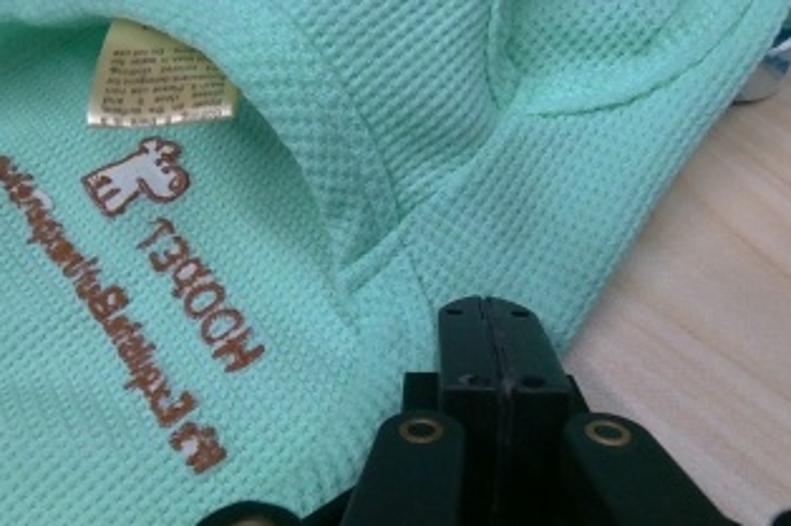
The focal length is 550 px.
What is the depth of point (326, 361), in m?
0.097
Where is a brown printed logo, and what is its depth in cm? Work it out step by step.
Pixel: (147, 174)
Endpoints: (99, 206), (176, 159)
Apparent size = sqrt((176 - 99)**2 + (206 - 159)**2) = 90 px
Physical size ~ 1.9 cm
Distance from the camera = focal length * physical size / apparent size = 550 * 1.9 / 90 = 11.6 cm
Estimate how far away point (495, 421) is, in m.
0.074
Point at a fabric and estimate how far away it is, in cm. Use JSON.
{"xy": [167, 320], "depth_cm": 10.0}
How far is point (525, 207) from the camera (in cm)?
10.9
